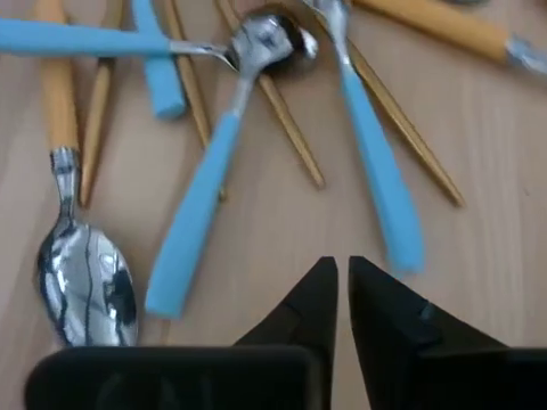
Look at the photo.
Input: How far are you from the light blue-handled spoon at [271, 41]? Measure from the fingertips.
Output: 11.7 cm
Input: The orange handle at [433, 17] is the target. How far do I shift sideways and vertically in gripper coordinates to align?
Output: right: 5.0 cm; up: 7.9 cm
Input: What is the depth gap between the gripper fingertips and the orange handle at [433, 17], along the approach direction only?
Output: 10.0 cm
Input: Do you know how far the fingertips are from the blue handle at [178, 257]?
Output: 6.9 cm
